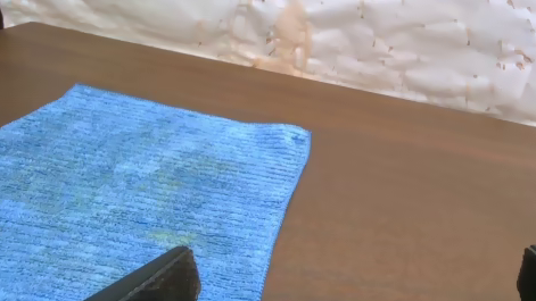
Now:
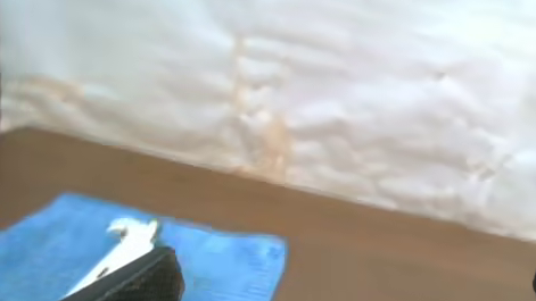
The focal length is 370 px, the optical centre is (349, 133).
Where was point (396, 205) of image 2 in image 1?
[425, 97]
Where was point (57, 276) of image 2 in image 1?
[78, 158]
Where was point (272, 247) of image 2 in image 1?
[296, 132]
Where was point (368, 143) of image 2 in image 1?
[394, 29]
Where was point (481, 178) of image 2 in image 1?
[519, 67]
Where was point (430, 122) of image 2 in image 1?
[465, 2]
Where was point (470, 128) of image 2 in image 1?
[510, 8]
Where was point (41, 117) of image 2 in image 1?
[43, 13]
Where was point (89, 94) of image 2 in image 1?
out of view
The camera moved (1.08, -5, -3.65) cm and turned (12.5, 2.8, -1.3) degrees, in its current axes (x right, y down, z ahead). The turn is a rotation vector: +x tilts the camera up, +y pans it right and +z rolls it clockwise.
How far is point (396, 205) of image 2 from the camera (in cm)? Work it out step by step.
Match in image 1: (425, 97)
Lens distortion: small
Corrected for the turn = (425, 97) rotated by (-12.5, -2.8, 1.3) degrees = (406, 180)
Disparity in y = 180 - 205 = -25 px
Pixels from centre = 180 - 133 = 47 px
Depth = (focal length × move down - pixels from centre × move ahead) / disparity = (370 × (-5) - 47 × (-3.65)) / (-25) = (-1850 - (-171.55)) / (-25) = -1678.45 / (-25) = 67.1 cm
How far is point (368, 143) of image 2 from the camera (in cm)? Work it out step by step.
Match in image 1: (394, 29)
Lens distortion: small
Corrected for the turn = (394, 29) rotated by (-12.5, -2.8, 1.3) degrees = (376, 113)
Disparity in y = 113 - 143 = -30 px
Pixels from centre = 113 - 133 = -20 px
Depth = (focal length × move down - pixels from centre × move ahead) / disparity = (370 × (-5) - (-20) × (-3.65)) / (-30) = (-1850 - 73) / (-30) = -1923 / (-30) = 64.1 cm
